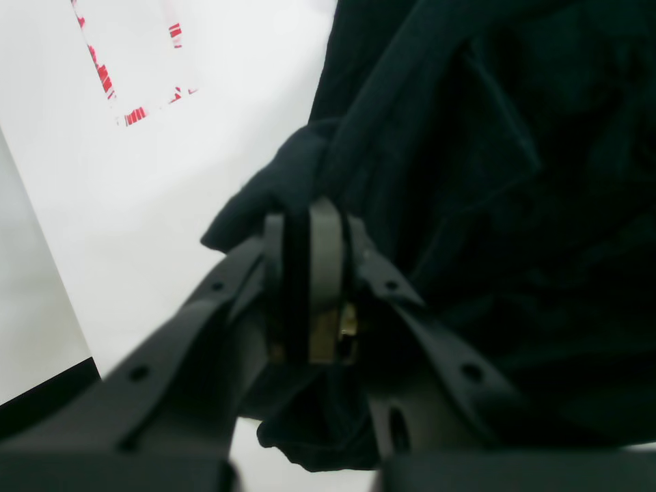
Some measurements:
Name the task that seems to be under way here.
Handling or folding dark fabric
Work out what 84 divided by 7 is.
12
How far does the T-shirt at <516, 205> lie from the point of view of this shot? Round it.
Approximately 0.16 metres
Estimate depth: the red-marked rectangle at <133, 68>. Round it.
Approximately 0.27 metres
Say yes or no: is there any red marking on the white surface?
Yes, there is
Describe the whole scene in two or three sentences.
A rumpled piece of very dark fabric lies across a white surface, filling much of the right side of the view. A blurry dark gripper reaches in from the bottom edge. Broken red markings outline part of a rectangle on the white surface at the upper left.
